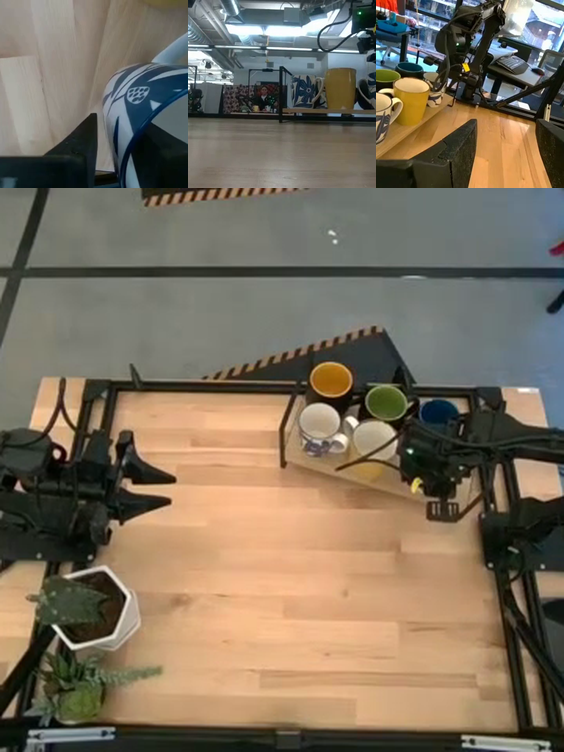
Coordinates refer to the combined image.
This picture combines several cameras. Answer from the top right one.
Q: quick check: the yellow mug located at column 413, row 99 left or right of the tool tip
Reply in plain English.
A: Left, as far as I can tell.
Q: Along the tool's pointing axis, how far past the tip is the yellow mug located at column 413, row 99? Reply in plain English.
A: Looks like 32.6 cm.
